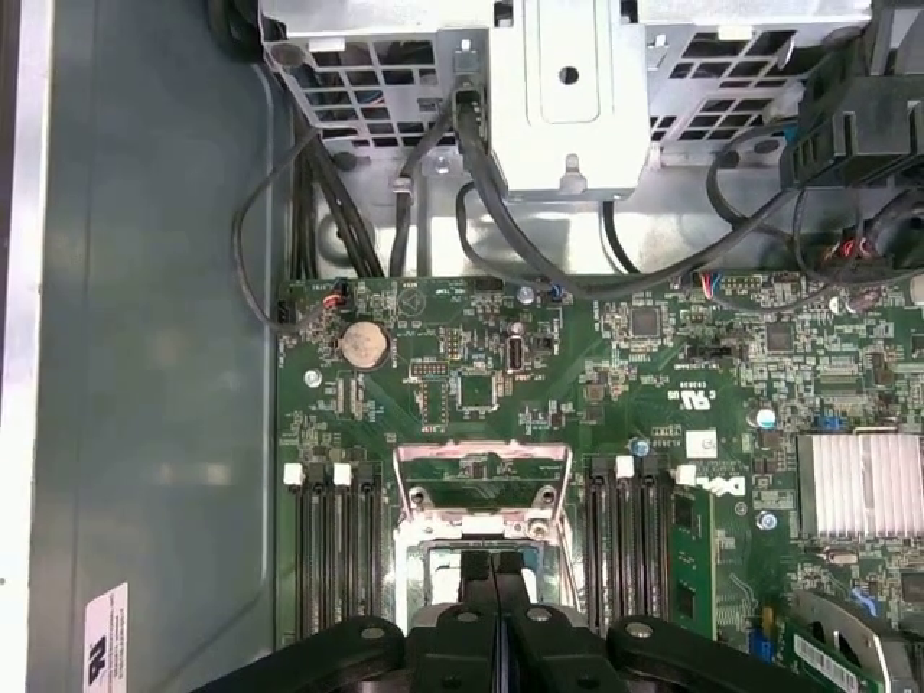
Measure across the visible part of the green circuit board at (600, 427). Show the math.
Real span ~ 13.8 cm
Edge pixels: (598, 626), (602, 302)
Span in pixels = sqrt((602 - 598)**2 + (626 - 302)**2) = 324 px
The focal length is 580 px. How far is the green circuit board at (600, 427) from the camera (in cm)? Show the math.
Distance from the camera = focal length * real span / span in pixels = 580 * 13.8 / 324 = 24.7 cm
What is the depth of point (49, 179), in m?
0.109
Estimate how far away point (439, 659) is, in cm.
9.5
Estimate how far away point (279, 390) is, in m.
0.254
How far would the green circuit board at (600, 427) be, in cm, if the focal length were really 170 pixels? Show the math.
Distance from the camera = focal length * real span / span in pixels = 170 * 13.8 / 324 = 7.2 cm
